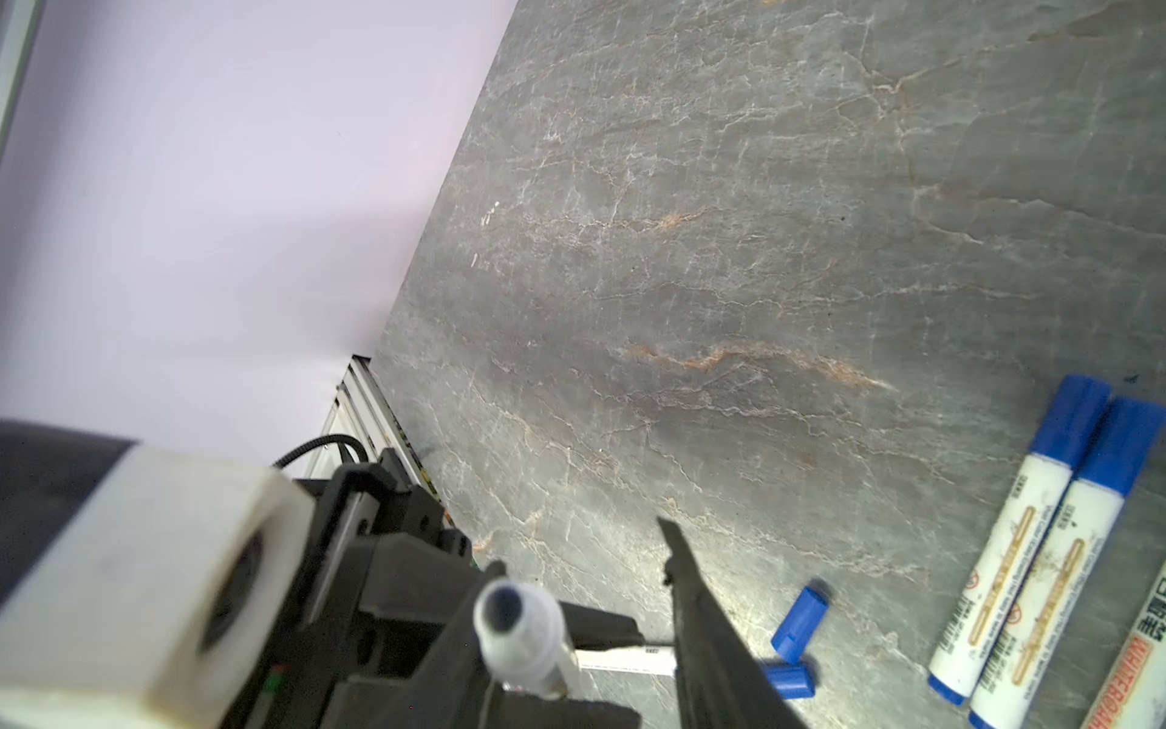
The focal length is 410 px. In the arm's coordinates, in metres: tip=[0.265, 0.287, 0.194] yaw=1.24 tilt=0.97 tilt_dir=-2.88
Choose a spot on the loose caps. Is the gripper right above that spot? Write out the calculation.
Loose caps: pixel (800, 615)
Where the gripper would land: (790, 523)
Error right in the picture ≈ 0.002 m
Error up in the picture ≈ -0.040 m
Picture right, in the arm's axes = (cos(yaw), sin(yaw)) = (cos(1.24), sin(1.24)) = (0.325, 0.946)
Picture up, in the arm's axes = (-sin(yaw), cos(yaw)) = (-0.946, 0.325)
Move = error right * picture right + error up * picture up = 0.002 * (0.325, 0.946) + (-0.040) * (-0.946, 0.325) = (0.038, -0.011) m
Target = tip + move = (0.265, 0.287) + (0.038, -0.011) = (0.303, 0.276) m
Distance to move = sqrt(0.038^2 + (-0.011)^2) = 0.040 m
Lined up (within 0.02 m)? 0.040 >= 0.02, so no
